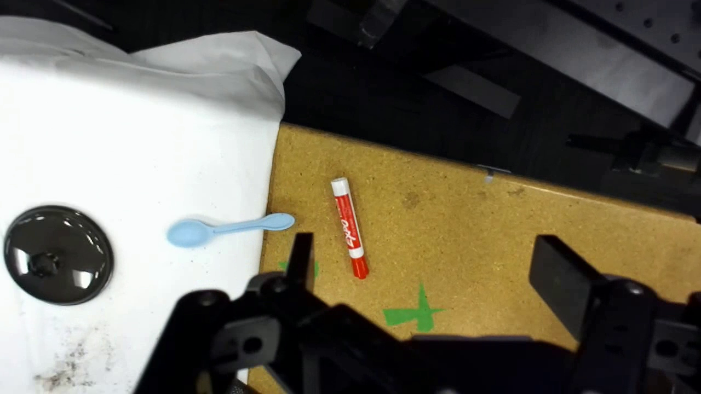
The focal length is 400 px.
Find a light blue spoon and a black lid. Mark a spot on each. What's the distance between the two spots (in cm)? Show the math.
Light blue spoon: pixel (229, 227), depth ≈ 45.0 cm
Black lid: pixel (58, 254), depth ≈ 43.9 cm
Difference across the image ≈ 18.6 cm
Depth difference = 45.0 - 43.9 = 1.1 cm
Straight-line distance = √(difference across the image² + depth difference²) = √(18.6² + 1.1²) = 18.6 cm
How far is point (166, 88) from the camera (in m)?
0.430
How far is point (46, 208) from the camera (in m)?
0.432
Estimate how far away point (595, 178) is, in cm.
116.7
